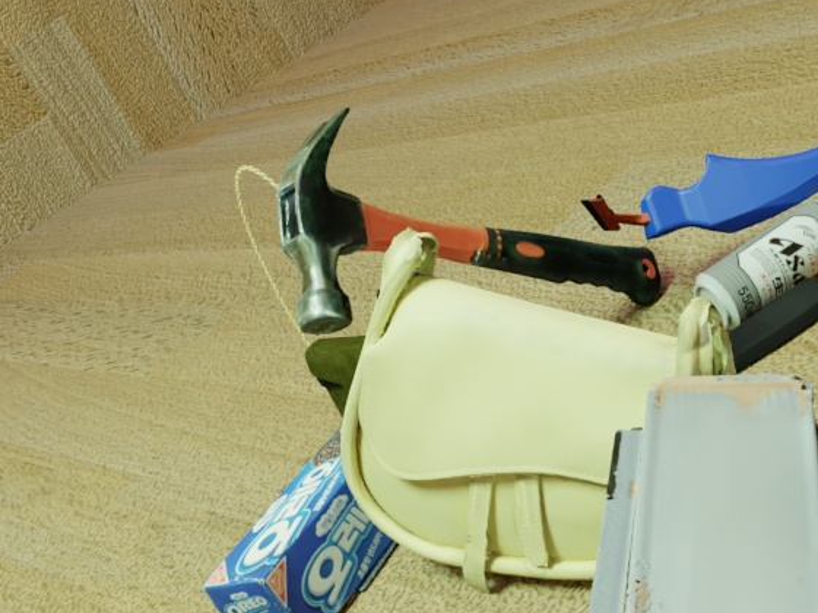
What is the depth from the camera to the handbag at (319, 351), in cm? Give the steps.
Opposite edges: (241, 164), (348, 393)
Real size across the line of sight: about 15.3 cm
Apparent size = sqrt((348 - 241)^2 + (393 - 164)^2) = 253 px
Focal length: about 1340 px
Depth = focal length * real size / apparent size = 1340 * 15.3 / 253 = 81.0 cm
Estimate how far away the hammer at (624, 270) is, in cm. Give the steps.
Opposite edges: (297, 306), (662, 275)
Real size across the line of sight: about 23.5 cm
Apparent size = sqrt((662 - 297)^2 + (306 - 275)^2) = 366 px
Depth = focal length * real size / apparent size = 1340 * 23.5 / 366 = 86.0 cm
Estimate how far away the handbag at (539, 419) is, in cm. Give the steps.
Opposite edges: (379, 288), (733, 370)
Real size across the line of sight: about 19.0 cm
Apparent size = sqrt((733 - 379)^2 + (370 - 288)^2) = 363 px
Depth = focal length * real size / apparent size = 1340 * 19.0 / 363 = 70.1 cm
